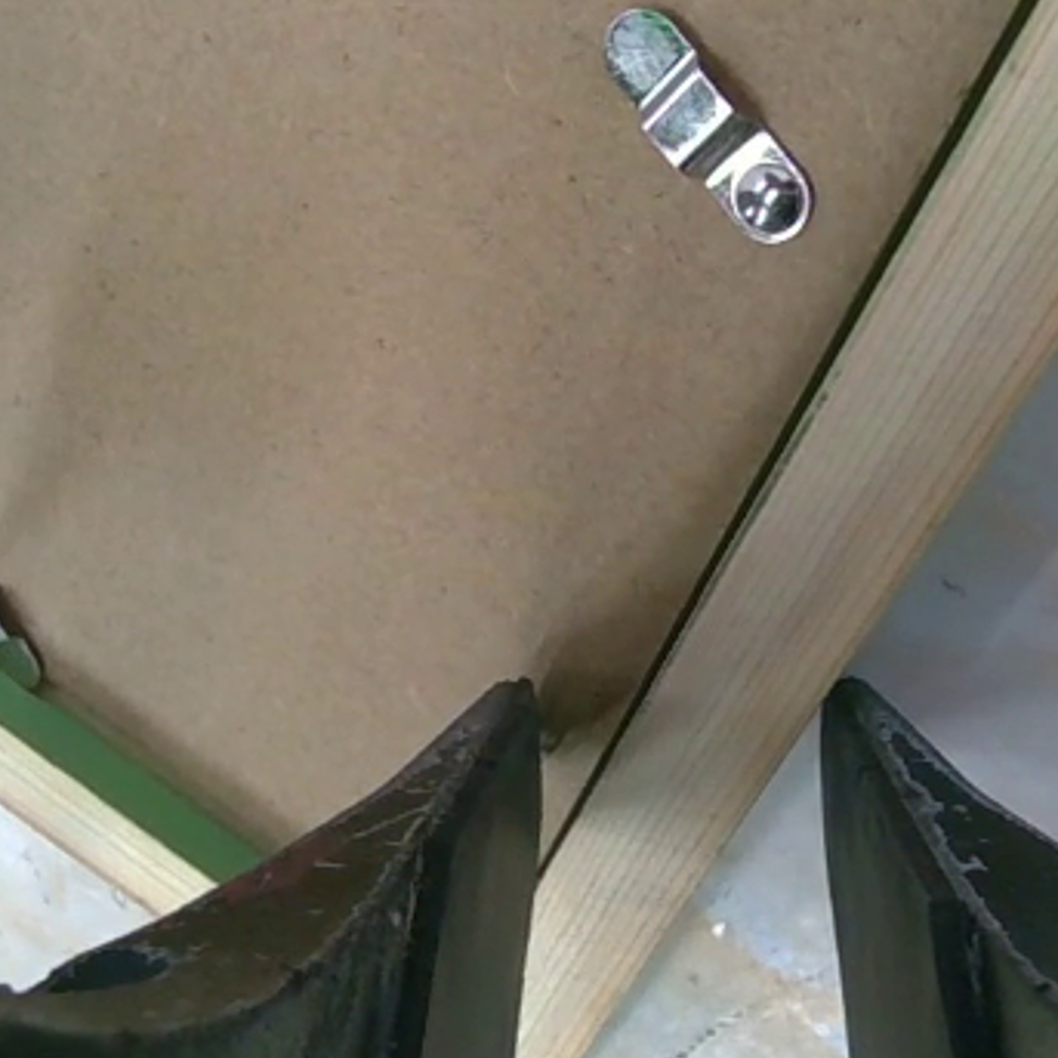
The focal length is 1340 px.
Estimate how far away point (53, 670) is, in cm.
18.5
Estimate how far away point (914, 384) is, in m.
0.122
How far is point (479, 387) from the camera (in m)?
0.142
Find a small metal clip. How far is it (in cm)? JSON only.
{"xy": [704, 134], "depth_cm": 12.1}
